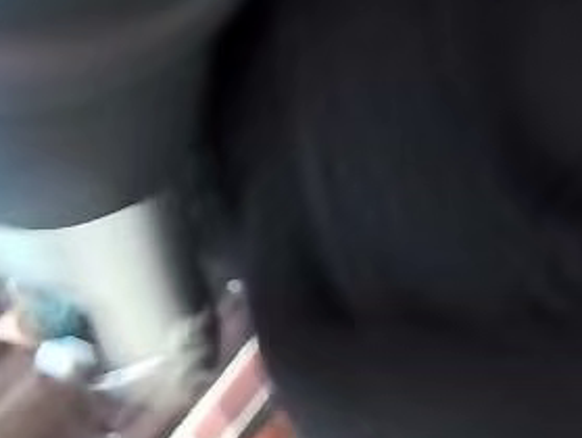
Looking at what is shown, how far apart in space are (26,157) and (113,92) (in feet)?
0.040

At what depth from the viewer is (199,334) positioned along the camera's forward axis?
3.83 inches

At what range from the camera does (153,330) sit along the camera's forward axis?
9.1 cm

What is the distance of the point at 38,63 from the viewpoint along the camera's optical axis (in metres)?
0.051

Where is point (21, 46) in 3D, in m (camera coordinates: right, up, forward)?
(-0.021, 0.013, 0.051)

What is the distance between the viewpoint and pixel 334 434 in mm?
76

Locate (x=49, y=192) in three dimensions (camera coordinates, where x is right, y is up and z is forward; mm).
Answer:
(-24, 3, 66)

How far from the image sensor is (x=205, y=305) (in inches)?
3.72

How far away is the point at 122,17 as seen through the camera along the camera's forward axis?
50 millimetres

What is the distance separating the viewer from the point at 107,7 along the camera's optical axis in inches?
1.95

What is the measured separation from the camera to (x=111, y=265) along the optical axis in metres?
0.077

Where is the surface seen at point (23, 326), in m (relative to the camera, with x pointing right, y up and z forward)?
(-0.041, -0.016, 0.107)

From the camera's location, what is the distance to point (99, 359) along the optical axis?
99 millimetres
